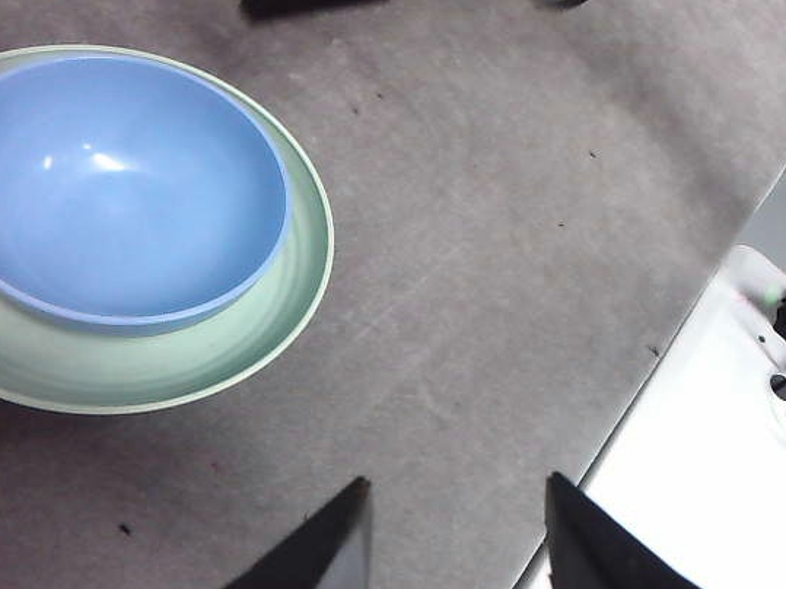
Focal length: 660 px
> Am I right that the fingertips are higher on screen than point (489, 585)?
Yes
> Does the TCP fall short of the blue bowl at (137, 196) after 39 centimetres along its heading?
No
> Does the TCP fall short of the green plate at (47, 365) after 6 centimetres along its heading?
Yes
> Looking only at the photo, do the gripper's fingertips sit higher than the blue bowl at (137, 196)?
No
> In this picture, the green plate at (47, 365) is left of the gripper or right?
Left
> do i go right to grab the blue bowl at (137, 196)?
No
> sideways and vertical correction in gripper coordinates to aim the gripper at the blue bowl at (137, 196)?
15.5 centimetres left, 2.3 centimetres up
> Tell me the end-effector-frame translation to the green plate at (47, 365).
16.2 centimetres left, 3.0 centimetres down, 13.3 centimetres forward
